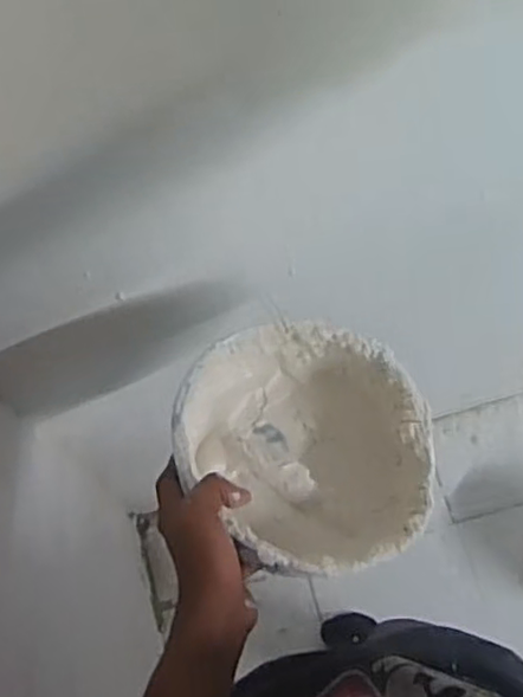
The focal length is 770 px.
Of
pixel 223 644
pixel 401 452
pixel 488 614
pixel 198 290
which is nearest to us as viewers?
pixel 223 644

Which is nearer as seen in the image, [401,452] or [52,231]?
[52,231]

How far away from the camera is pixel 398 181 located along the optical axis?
1.41 metres

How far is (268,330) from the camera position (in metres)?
0.58

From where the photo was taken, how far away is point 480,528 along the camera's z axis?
1.40 m

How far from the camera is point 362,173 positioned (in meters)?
1.32

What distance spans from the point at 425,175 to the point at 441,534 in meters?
0.66

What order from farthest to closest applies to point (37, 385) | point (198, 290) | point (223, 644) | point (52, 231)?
point (37, 385), point (198, 290), point (52, 231), point (223, 644)

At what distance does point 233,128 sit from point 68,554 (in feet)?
1.76

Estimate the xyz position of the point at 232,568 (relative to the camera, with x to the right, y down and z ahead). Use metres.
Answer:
(-0.018, 0.140, 0.485)

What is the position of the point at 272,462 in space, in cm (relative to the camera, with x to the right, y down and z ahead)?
(0.9, 8.6, 58.0)

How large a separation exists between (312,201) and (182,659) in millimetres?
973

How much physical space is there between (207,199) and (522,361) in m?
1.06

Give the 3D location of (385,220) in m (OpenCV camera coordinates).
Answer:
(0.226, -0.233, 1.395)

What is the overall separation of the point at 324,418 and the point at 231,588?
17.8 centimetres

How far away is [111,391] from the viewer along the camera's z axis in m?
0.83

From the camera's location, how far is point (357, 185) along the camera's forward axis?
1343 millimetres

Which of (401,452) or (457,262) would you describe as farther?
(457,262)

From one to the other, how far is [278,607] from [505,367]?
62.0 cm

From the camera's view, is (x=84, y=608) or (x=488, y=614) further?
(x=488, y=614)

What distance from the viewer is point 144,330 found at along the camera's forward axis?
2.498 feet

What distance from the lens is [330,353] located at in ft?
2.03

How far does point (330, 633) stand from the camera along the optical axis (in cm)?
132.3
